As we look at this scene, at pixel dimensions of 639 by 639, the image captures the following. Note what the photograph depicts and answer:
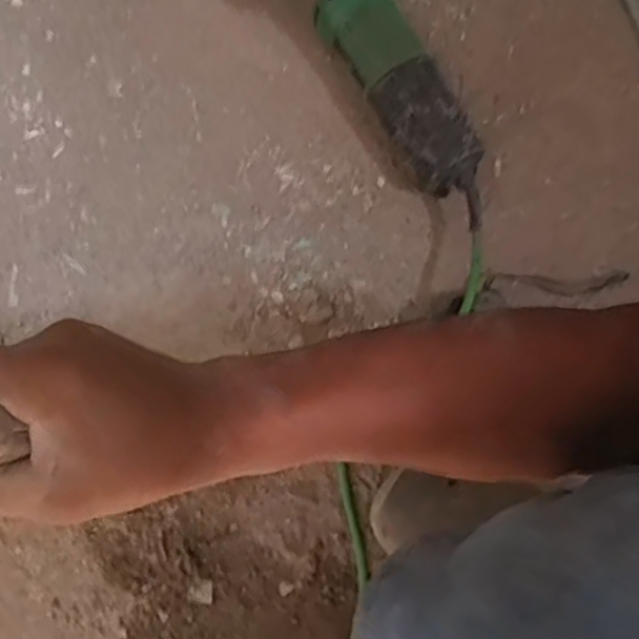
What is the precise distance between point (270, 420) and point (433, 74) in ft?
1.239

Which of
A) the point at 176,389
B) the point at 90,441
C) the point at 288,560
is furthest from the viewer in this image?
the point at 288,560

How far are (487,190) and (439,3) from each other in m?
0.176

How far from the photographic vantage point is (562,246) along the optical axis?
610 mm

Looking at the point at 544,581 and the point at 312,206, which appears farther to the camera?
the point at 312,206

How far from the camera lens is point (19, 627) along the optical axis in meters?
0.544

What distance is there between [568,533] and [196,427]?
5.93 inches

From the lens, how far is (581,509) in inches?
9.41

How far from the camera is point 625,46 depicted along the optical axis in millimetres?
639

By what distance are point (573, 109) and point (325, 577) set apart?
437mm

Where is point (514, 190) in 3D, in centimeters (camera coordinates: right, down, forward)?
(16.4, -10.9, 61.6)

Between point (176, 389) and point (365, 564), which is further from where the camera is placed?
point (365, 564)

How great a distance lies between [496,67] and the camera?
645 millimetres

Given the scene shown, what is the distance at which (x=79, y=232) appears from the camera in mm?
592

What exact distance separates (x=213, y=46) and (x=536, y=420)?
1.514ft

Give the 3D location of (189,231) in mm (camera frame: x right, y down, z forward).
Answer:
(-110, -74, 598)

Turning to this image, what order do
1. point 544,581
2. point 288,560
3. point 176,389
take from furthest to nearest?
point 288,560 > point 176,389 > point 544,581

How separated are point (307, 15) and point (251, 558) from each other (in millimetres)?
457

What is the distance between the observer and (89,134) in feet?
2.006

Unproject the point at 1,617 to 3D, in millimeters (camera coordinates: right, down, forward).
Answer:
(-245, 230, 544)

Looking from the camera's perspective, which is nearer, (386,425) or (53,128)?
(386,425)

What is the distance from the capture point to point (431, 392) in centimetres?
32.1

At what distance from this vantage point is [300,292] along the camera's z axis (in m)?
0.592
